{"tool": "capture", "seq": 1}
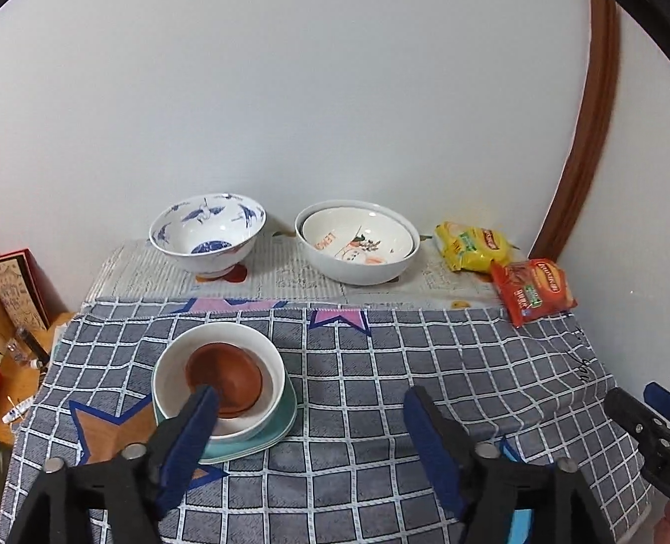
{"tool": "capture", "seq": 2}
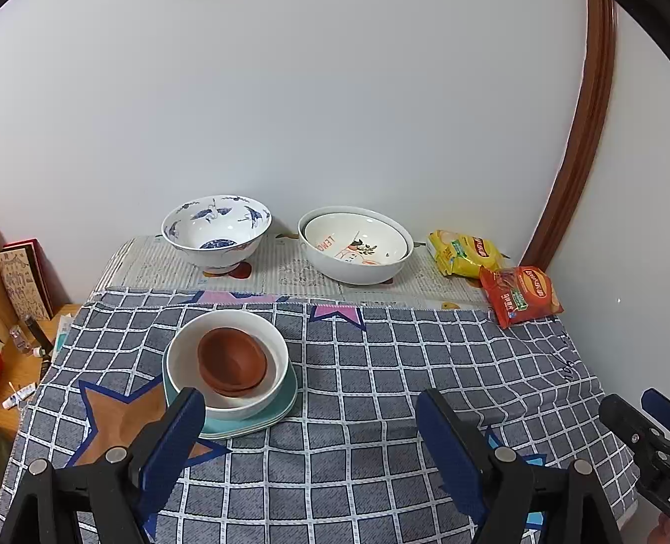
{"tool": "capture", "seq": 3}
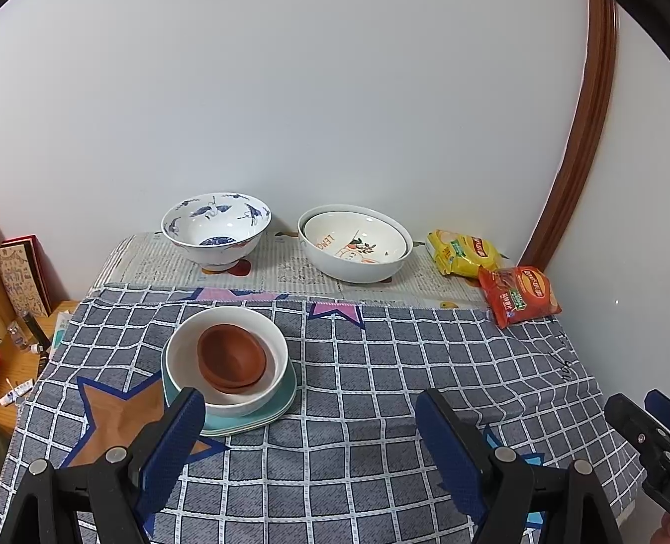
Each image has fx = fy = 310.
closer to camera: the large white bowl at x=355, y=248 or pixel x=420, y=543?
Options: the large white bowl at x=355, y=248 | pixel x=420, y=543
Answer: pixel x=420, y=543
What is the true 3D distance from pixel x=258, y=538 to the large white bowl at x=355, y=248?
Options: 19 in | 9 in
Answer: 19 in
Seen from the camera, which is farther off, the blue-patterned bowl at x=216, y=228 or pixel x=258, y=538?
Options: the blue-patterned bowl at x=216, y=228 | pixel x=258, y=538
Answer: the blue-patterned bowl at x=216, y=228
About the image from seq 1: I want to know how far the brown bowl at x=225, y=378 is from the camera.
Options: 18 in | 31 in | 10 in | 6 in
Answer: 10 in
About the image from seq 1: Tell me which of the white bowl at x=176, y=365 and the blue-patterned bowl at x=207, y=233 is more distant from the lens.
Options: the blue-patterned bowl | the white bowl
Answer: the blue-patterned bowl
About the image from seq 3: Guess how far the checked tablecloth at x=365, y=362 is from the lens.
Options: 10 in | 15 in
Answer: 15 in
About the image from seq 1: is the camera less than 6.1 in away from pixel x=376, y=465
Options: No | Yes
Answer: No
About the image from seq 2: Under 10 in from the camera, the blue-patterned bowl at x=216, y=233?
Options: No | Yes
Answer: No
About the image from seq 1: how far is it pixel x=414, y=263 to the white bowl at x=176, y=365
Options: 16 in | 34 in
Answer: 16 in
